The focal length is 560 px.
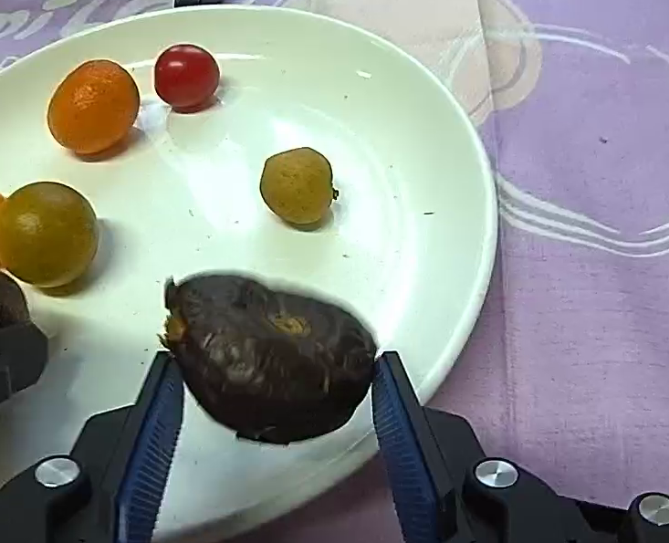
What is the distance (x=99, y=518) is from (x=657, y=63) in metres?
0.31

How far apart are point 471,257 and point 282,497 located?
8.6cm

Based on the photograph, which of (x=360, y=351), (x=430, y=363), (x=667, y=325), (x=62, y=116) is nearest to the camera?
(x=360, y=351)

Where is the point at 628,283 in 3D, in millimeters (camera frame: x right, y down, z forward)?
(104, 6, 180)

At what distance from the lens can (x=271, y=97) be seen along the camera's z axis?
246 mm

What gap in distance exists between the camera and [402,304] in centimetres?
17.6

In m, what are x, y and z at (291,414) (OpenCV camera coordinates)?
(-0.008, 0.026, 0.101)

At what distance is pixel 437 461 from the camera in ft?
0.27

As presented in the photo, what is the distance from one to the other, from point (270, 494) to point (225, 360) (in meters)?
0.04

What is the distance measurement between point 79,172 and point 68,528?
199mm

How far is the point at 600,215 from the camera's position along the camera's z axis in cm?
19.7

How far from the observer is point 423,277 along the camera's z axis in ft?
0.58

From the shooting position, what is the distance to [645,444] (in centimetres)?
14.8

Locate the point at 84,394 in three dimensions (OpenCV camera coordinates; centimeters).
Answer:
(-7.9, 4.1, 16.5)

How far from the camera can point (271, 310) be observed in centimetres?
10.9

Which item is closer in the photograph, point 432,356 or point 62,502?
point 62,502

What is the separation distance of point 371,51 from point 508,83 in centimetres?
6.7

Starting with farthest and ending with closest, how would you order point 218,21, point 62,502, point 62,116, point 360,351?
point 218,21 → point 62,116 → point 360,351 → point 62,502

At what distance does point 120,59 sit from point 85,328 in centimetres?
15.2

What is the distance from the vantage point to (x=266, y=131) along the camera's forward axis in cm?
23.6

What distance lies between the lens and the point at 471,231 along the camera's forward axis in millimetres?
171

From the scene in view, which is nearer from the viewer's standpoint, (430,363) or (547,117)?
(430,363)

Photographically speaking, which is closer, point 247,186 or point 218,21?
point 247,186
